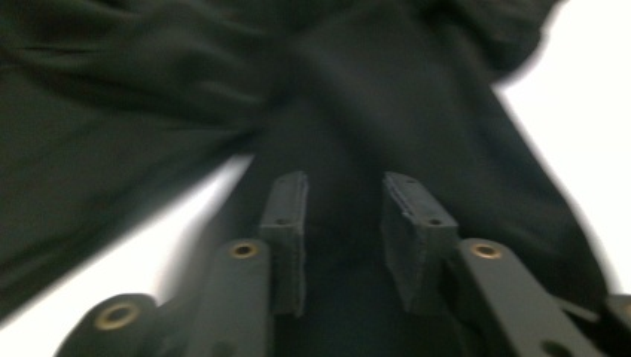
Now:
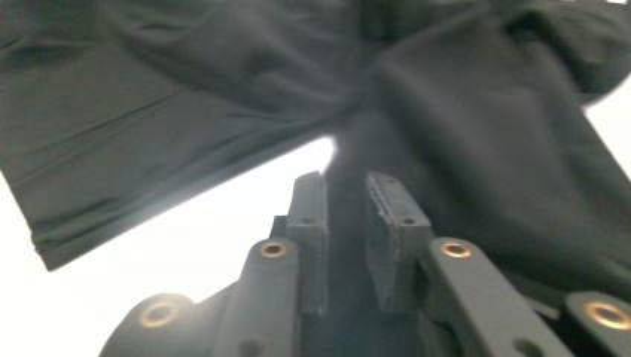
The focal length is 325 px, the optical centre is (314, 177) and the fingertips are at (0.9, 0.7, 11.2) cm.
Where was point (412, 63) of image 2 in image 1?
[338, 53]
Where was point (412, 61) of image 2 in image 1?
[338, 52]
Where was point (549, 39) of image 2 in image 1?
[464, 21]
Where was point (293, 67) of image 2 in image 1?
[223, 68]
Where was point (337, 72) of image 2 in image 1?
[263, 69]
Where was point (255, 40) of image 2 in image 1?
[183, 44]
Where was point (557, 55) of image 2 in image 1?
[471, 37]
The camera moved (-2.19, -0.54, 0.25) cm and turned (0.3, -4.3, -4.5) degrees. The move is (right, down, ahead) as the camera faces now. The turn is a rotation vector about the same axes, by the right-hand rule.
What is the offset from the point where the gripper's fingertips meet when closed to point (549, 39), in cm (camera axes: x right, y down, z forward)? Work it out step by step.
Match in image 1: (464, 21)
Lens distortion: small
With the camera's turn undone = (464, 21) rotated by (-0.3, 4.3, 4.5) degrees = (507, 31)
Shift in x = 507 - 549 = -42 px
Pixels from centre = 507 - 314 = 193 px
Depth = (focal length × move right - pixels from centre × move ahead) / shift = (325 × (-2.19) - 193 × 0.25) / (-42) = (-711.75 - 48.25) / (-42) = -760 / (-42) = 18.1 cm
Right of the camera ≈ 13.3 cm
Down from the camera ≈ -7.8 cm
Offset = (right, down, depth) - fingertips = (13.3, -7.8, 18.1) - (0.9, 0.7, 11.2) = (12.4, -8.5, 6.9) cm
Would the fingertips close on that exact spot? no
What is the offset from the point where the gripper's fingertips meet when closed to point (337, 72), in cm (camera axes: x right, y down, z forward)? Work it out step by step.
Match in image 1: (263, 69)
Lens distortion: small
With the camera's turn undone = (263, 69) rotated by (-0.3, 4.3, 4.5) degrees = (296, 69)
Shift in x = 296 - 337 = -41 px
Pixels from centre = 296 - 314 = -18 px
Depth = (focal length × move right - pixels from centre × move ahead) / shift = (325 × (-2.19) - (-18) × 0.25) / (-41) = (-711.75 - (-4.5)) / (-41) = -707.25 / (-41) = 17.2 cm
Right of the camera = (x - centre x) × depth / focal length = (337 - 314) × 17.2 / 325 = 1.2 cm
Down from the camera = (y - centre y) × depth / focal length = (72 - 177) × 17.2 / 325 = -5.6 cm
Offset = (right, down, depth) - fingertips = (1.2, -5.6, 17.2) - (0.9, 0.7, 11.2) = (0.3, -6.3, 6.0) cm
Would the fingertips close on that exact spot? no
